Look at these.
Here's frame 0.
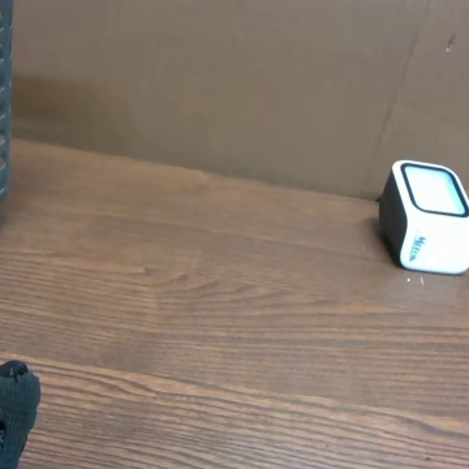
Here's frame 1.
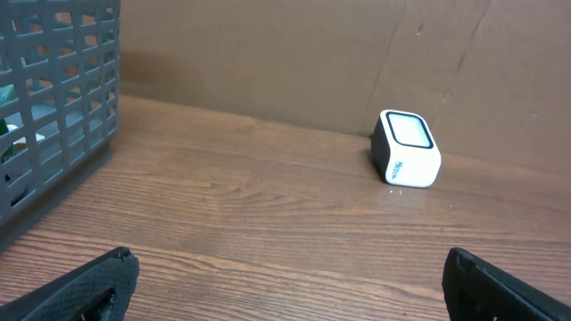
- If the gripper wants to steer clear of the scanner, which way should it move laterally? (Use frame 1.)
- left
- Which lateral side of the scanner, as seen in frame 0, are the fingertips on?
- left
